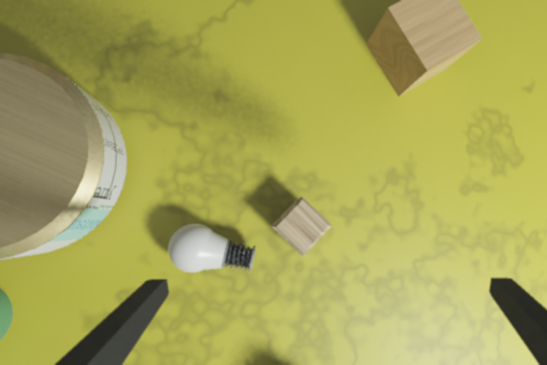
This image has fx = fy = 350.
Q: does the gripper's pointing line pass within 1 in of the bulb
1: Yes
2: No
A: 2
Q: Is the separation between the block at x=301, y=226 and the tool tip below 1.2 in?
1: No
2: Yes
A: 1
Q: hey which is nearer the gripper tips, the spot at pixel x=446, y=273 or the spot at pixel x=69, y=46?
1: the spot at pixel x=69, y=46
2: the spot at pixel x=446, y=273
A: 2
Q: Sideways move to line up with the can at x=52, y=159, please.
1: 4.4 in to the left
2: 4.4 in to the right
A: 1
